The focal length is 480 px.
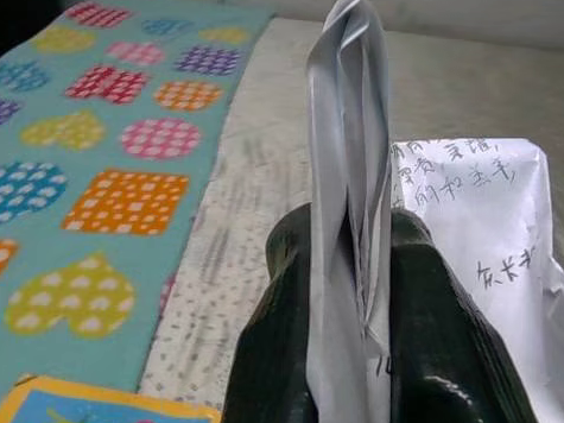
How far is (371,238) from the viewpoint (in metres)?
0.066

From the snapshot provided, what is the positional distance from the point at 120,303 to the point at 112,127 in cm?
38.8

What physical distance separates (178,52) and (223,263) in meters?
0.664

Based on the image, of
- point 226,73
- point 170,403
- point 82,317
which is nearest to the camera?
point 170,403

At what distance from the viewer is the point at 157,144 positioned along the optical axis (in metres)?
0.791

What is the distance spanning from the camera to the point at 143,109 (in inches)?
34.34

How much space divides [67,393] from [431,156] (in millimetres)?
421

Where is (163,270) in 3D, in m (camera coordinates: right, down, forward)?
(-0.138, 0.069, 0.574)

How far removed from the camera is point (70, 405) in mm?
428

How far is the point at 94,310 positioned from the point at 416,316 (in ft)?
1.693

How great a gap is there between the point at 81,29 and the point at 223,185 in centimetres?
67.3

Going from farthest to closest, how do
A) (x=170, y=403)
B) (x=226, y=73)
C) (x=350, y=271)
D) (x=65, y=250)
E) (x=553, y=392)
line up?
(x=226, y=73)
(x=65, y=250)
(x=170, y=403)
(x=553, y=392)
(x=350, y=271)

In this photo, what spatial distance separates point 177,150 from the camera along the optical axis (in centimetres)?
78.3

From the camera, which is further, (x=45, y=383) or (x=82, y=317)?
(x=82, y=317)

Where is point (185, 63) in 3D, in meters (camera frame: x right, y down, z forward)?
(-0.205, -0.317, 1.044)

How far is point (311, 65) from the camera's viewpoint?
0.069m

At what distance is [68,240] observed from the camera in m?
0.605

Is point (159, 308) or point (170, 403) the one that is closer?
point (170, 403)

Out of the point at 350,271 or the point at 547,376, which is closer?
the point at 350,271

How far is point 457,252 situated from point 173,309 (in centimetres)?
44.4

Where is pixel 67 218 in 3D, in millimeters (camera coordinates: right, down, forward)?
(-276, 9, 638)

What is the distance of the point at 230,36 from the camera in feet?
3.916

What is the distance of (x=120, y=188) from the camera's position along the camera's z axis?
2.281 feet
